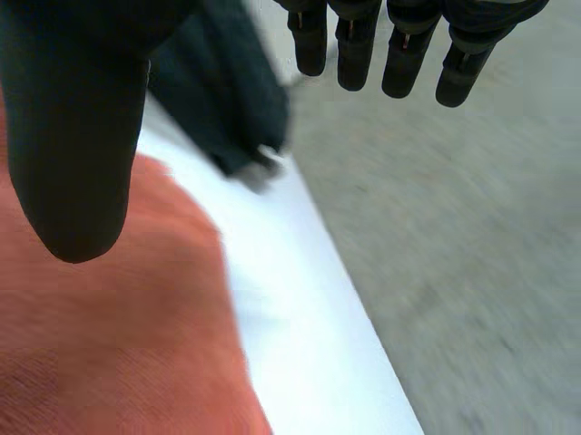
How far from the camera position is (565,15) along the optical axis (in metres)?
0.599

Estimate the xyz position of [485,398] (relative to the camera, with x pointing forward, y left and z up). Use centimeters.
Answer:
(50.2, -28.1, -26.1)

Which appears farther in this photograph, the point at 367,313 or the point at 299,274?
the point at 367,313

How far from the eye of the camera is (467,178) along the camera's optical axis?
23.84 inches

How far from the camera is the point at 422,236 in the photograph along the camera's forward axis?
2.027 feet

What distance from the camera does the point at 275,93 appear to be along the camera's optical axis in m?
0.458

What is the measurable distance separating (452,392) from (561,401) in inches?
5.13

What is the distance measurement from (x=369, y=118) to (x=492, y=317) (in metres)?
0.440

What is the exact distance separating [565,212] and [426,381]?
32.5 cm

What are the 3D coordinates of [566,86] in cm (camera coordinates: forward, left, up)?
(56.6, -44.5, 20.5)

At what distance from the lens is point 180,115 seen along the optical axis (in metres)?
0.420

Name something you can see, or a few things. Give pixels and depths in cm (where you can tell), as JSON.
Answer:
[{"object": "dark clothes", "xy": [222, 90], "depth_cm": 43.9}, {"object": "towel", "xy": [118, 353]}]

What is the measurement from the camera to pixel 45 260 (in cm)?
18.2

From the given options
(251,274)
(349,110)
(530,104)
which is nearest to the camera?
(251,274)

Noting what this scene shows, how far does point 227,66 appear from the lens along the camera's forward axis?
1.402ft

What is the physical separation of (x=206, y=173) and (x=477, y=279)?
43.9 cm

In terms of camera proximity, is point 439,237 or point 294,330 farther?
point 439,237

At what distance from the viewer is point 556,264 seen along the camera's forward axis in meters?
0.504
